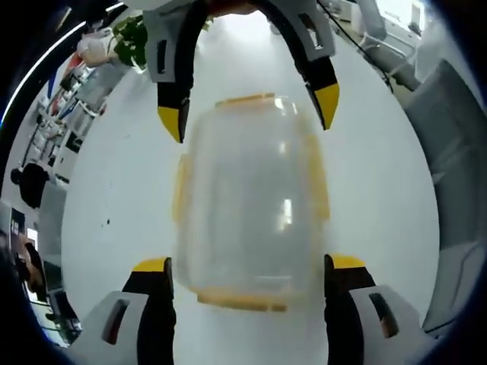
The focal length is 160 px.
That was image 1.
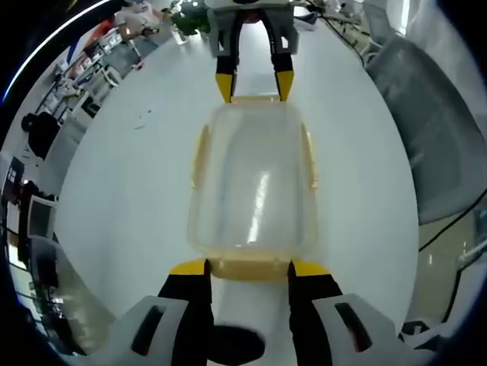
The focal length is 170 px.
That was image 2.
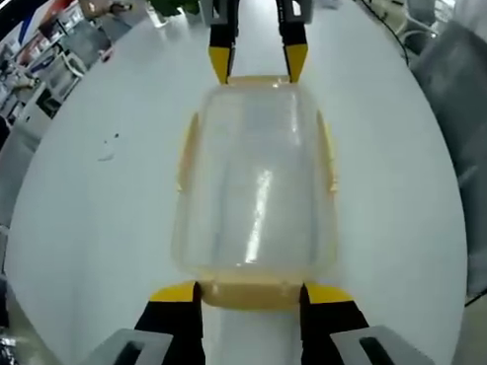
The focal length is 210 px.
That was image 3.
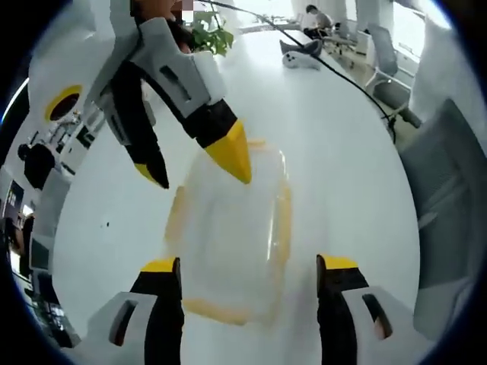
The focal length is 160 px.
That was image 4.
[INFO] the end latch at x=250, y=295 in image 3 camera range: 111mm.
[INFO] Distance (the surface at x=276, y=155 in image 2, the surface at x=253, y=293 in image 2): 179mm.
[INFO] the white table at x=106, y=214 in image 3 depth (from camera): 279mm.
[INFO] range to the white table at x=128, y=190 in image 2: 274mm.
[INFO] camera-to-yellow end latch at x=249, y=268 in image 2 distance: 110mm.
